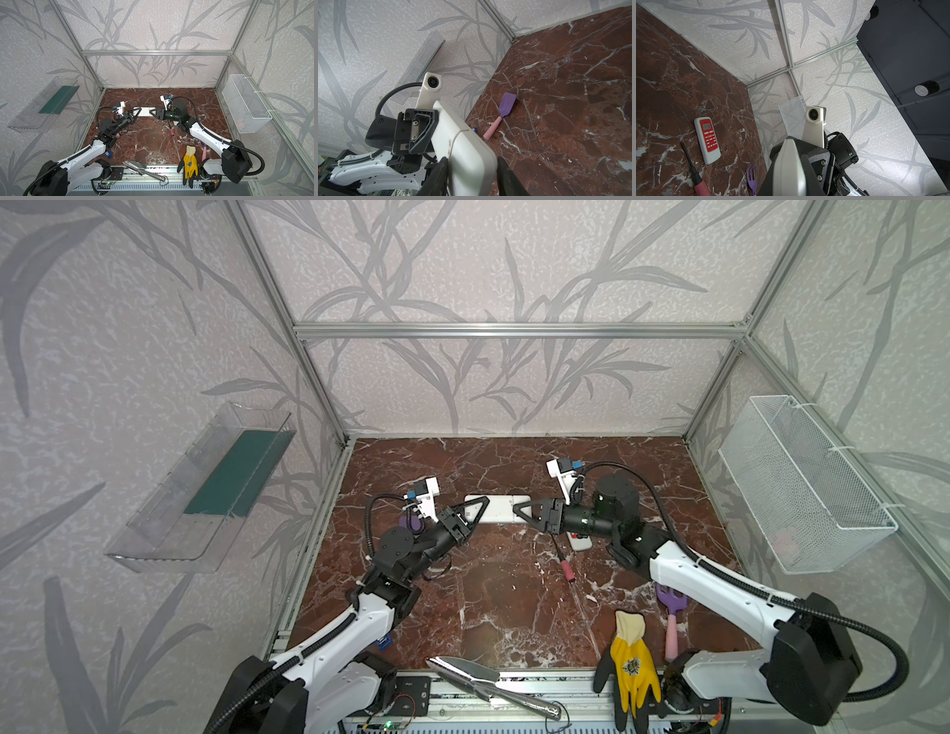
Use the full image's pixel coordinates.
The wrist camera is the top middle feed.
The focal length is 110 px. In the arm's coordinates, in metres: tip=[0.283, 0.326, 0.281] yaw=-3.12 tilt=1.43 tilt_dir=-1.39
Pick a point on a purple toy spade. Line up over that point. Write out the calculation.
Purple toy spade: pixel (503, 110)
Spot straight below the gripper: (469, 162)
Gap right in the picture ~ -0.075 m (as if seen from straight overhead; perspective puts the point's pixel right of the landing spot)
Gap up in the picture ~ 0.279 m
Picture right, in the arm's axes = (cos(yaw), sin(yaw)) = (cos(-3.12), sin(-3.12)) = (-1.000, -0.022)
Picture up, in the arm's axes = (-sin(yaw), cos(yaw)) = (0.022, -1.000)
Move = gap right * picture right + gap up * picture up = -0.075 * (-1.000, -0.022) + 0.279 * (0.022, -1.000) = (0.081, -0.277) m
Target = tip + move = (0.283, 0.326) + (0.081, -0.277) = (0.364, 0.049) m
Distance to move = sqrt(0.081**2 + (-0.277)**2) = 0.289 m
Lined up before moving (within 0.02 m)? 0.289 >= 0.02, so no
